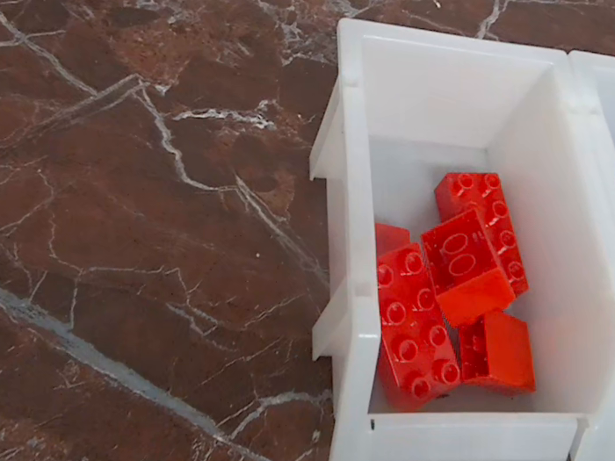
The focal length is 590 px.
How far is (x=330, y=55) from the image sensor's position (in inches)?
14.23

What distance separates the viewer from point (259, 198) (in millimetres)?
314

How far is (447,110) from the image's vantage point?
1.041 feet

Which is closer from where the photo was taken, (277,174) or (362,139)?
(362,139)

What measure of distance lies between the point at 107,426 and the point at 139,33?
0.200 metres

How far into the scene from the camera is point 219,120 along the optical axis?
1.076ft

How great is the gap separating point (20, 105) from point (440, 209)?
0.227m

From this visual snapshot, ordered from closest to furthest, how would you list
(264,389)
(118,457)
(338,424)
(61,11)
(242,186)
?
(338,424) → (118,457) → (264,389) → (242,186) → (61,11)

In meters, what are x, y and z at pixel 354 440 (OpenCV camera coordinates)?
(0.019, 0.073, 0.232)

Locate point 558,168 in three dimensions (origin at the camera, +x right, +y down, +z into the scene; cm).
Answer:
(12.2, -2.9, 27.9)

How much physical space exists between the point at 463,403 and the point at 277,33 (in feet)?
0.736

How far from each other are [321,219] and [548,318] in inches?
4.78

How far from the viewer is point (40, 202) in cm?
29.2

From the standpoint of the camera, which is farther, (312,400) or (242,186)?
(242,186)

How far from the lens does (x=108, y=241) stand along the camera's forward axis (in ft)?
0.952

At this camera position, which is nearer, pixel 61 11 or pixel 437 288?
pixel 437 288

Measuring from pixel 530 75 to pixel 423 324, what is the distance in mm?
130

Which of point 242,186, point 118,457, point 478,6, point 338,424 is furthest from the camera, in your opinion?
point 478,6

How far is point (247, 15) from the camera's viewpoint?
36.1 centimetres

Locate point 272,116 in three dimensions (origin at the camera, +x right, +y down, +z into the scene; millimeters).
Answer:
(-19, -62, 337)

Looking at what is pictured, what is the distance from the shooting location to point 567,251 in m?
0.270

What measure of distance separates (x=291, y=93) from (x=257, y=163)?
0.165 feet

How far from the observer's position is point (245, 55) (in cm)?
34.9
